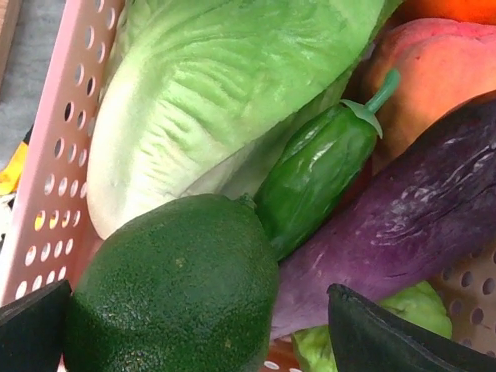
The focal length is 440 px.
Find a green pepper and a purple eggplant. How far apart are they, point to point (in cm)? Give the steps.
Green pepper: at (315, 170), depth ≈ 16.1 cm
Purple eggplant: at (432, 191), depth ≈ 14.8 cm
Offset across the image ≈ 3.8 cm
Depth offset = 16.1 - 14.8 = 1.3 cm
Total distance = √(offset across the image² + depth offset²) = √(3.8² + 1.3²) = 4.0 cm
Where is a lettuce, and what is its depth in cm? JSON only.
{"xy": [211, 90], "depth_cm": 14.5}
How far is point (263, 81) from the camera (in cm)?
13.8
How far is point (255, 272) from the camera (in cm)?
13.3
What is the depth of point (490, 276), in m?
0.199
